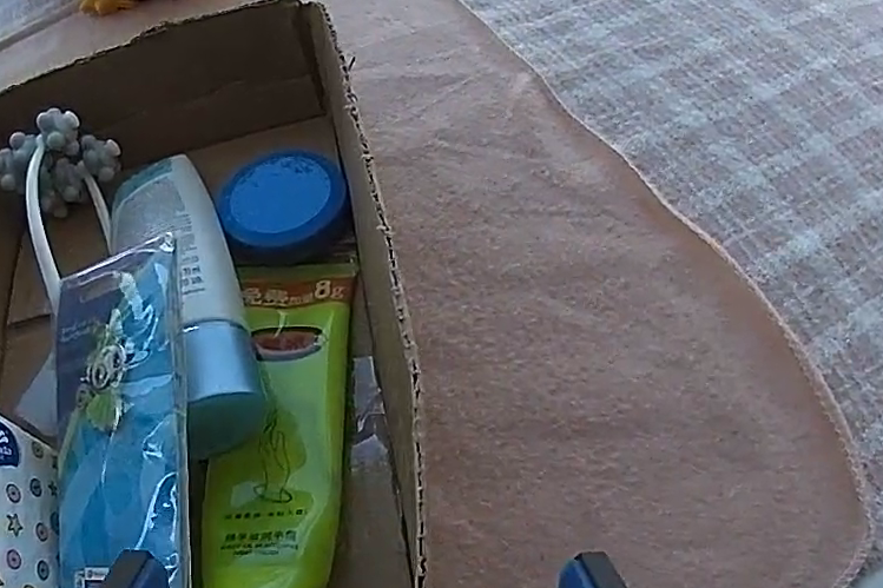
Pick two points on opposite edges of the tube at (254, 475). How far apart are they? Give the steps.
Physical span ≈ 4.0 cm
Opposite edges: (208, 471), (341, 483)
Span in the image = sqrt((341 - 208)^2 + (483 - 471)^2) = 134 px
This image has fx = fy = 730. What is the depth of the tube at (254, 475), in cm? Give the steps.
Depth = focal length * physical span / span in the image = 730 * 4.0 / 134 = 21.8 cm
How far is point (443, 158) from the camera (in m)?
0.292
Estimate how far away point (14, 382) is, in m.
0.273
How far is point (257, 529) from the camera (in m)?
0.201
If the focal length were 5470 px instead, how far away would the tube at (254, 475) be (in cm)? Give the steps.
Depth = focal length * physical span / span in the image = 5470 * 4.0 / 134 = 163.3 cm
